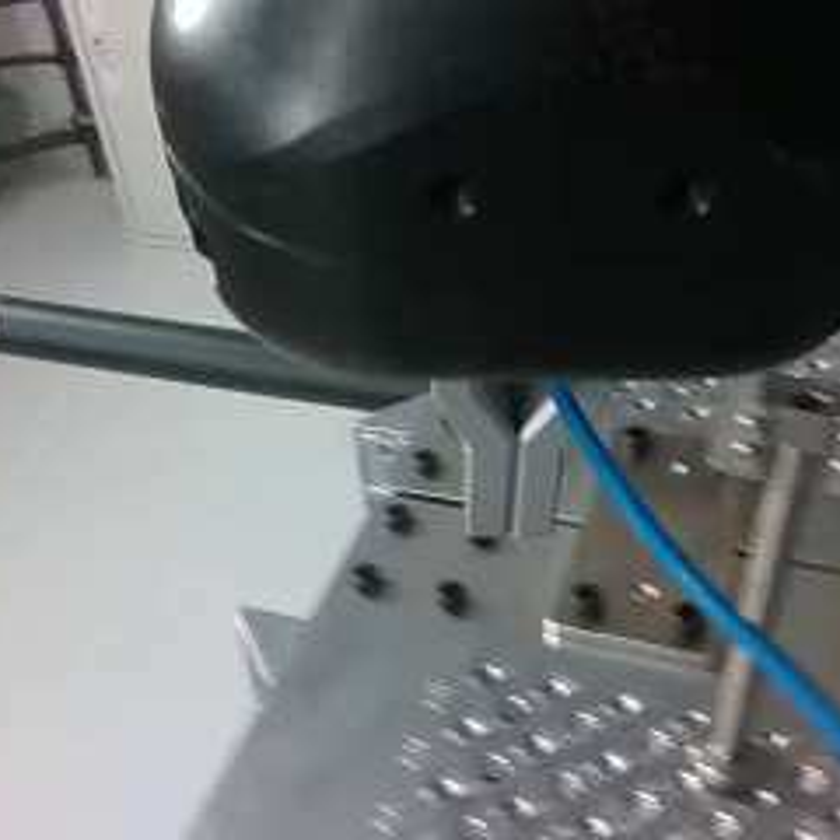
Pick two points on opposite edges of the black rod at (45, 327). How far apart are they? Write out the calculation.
Physical size ≈ 2.8 cm
Endpoints: (41, 360), (49, 304)
Size in pixels = √((49 - 41)² + (360 - 304)²) = 57 px
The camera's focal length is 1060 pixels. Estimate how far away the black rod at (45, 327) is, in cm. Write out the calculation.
Depth = focal length × physical size / size in pixels = 1060 × 2.8 / 57 = 52.1 cm
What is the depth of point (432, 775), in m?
0.291
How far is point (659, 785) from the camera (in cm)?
28.5
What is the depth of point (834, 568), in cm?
34.1
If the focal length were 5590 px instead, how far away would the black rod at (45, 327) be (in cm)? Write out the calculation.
Depth = focal length × physical size / size in pixels = 5590 × 2.8 / 57 = 274.6 cm
